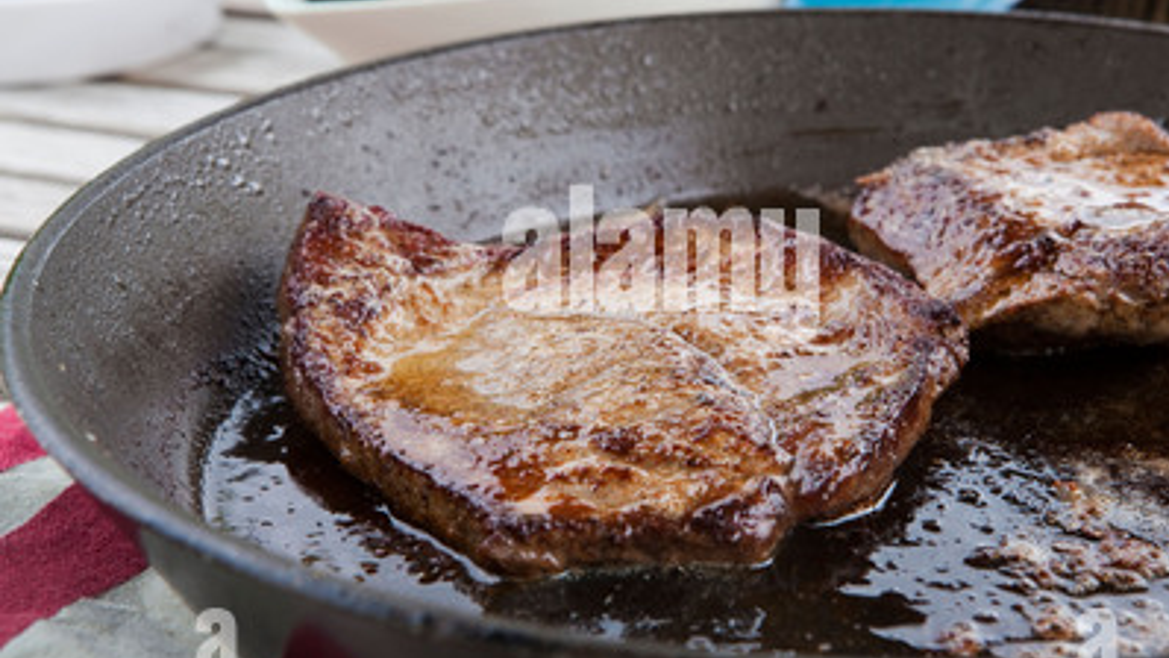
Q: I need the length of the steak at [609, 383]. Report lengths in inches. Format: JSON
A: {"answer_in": 6.1}
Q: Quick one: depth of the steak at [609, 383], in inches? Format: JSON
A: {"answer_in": 20.5}
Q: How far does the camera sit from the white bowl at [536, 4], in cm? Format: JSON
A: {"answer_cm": 71.7}
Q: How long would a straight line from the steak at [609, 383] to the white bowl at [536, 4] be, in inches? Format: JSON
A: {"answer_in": 9.0}
